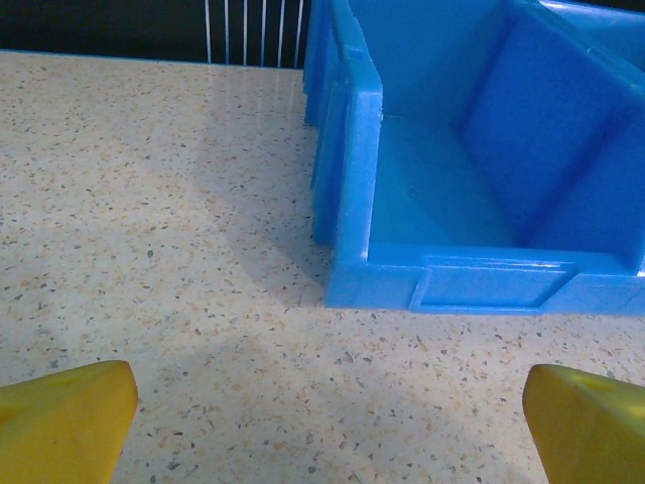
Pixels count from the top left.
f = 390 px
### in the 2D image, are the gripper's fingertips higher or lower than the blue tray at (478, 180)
lower

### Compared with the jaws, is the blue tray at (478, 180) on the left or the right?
right

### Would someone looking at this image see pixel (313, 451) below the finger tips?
yes

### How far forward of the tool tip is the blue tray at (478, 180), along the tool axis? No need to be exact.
23 cm

